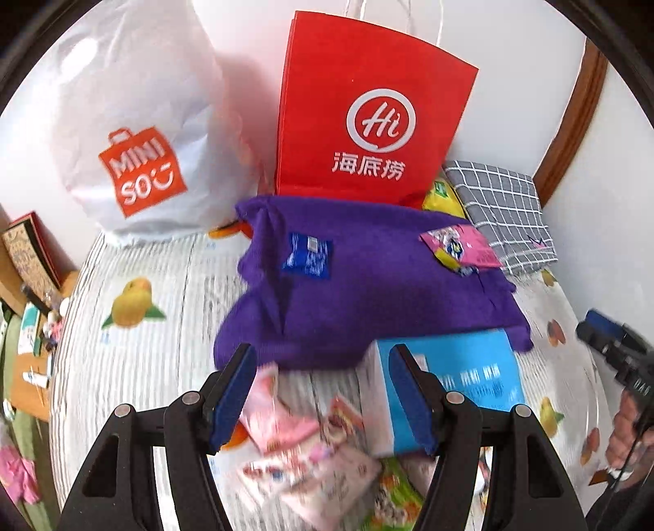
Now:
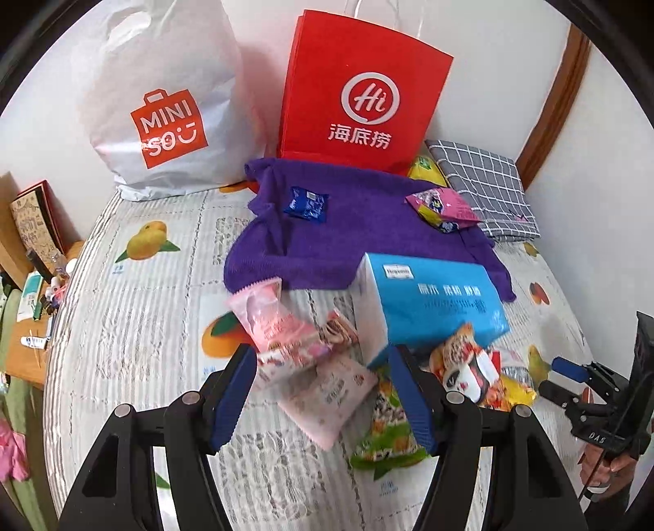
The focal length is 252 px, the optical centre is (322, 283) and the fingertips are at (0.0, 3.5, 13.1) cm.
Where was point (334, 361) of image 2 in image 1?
[336, 456]
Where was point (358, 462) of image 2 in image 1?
out of view
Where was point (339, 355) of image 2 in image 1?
[341, 449]
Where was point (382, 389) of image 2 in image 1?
[385, 482]
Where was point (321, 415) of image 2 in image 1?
[322, 508]
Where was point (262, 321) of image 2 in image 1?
[259, 420]
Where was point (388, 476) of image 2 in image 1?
out of view
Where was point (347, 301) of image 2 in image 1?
[353, 382]
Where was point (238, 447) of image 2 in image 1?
out of view
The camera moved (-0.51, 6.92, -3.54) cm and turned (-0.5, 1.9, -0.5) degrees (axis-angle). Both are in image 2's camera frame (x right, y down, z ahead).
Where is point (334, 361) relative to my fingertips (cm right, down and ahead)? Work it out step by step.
Match in image 1: (336, 456)
Lens distortion: too large to triangulate
Depth by eye ≈ 19.9 cm
Right of the camera = (x - centre x) * depth / focal length = (334 - 322) * 19.9 / 252 = 0.9 cm
Down from the camera = (y - centre y) * depth / focal length = (361 - 283) * 19.9 / 252 = 6.2 cm
From the fingertips = (right, down, depth) - fingertips = (0.9, 6.2, 19.9) - (0.0, 3.5, 13.1) = (0.9, 2.7, 6.8) cm
Would the fingertips close on that exact spot? no
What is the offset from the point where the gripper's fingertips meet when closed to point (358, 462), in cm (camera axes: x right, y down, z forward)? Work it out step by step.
Match in image 1: out of view, so can't triangulate
Depth by eye ≈ 15.4 cm
Right of the camera ≈ 2.7 cm
Down from the camera ≈ 13.5 cm
From the fingertips = (right, down, depth) - fingertips = (2.7, 13.5, 15.4) - (0.0, 3.5, 13.1) = (2.7, 10.0, 2.3) cm
Would the fingertips close on that exact spot? no
